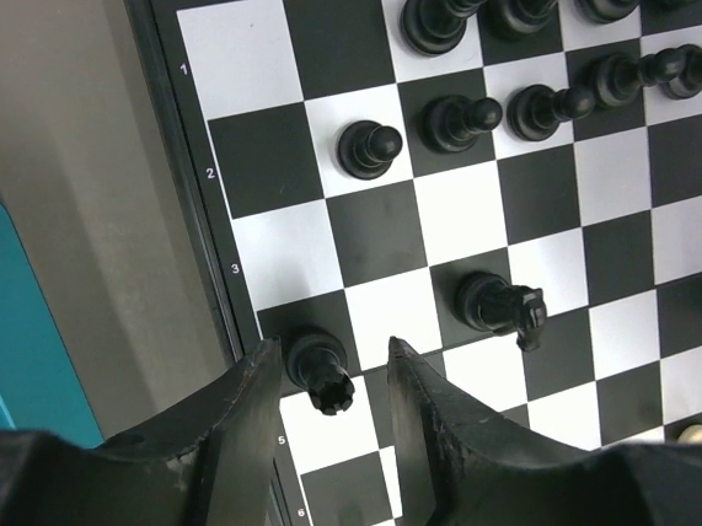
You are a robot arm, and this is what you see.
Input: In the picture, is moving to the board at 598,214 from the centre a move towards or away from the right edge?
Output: towards
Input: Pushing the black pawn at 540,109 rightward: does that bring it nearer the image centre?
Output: no
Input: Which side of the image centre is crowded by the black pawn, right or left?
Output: right
